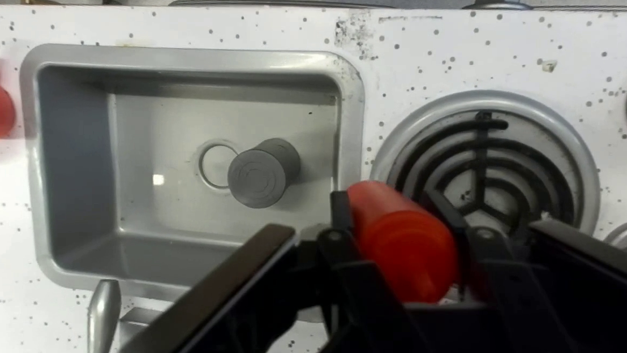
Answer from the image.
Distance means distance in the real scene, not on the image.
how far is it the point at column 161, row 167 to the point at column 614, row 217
Roughly 34.7 centimetres in a straight line.
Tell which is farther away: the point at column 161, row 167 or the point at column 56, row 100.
The point at column 161, row 167 is more distant.
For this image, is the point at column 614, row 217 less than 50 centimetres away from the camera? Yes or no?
Yes.
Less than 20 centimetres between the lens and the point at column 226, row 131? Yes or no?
No.
